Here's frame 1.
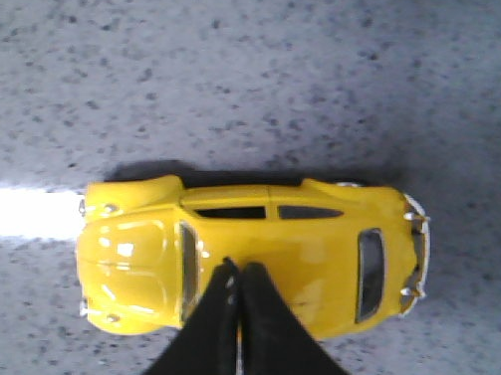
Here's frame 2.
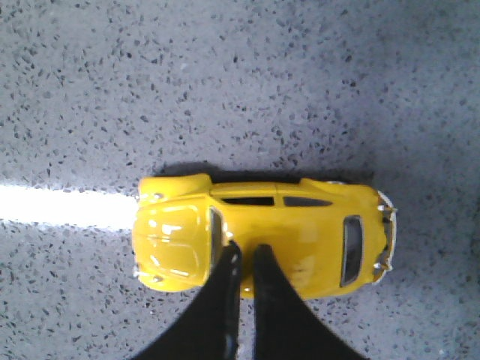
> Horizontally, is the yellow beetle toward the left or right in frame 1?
right
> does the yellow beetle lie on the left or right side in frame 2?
right
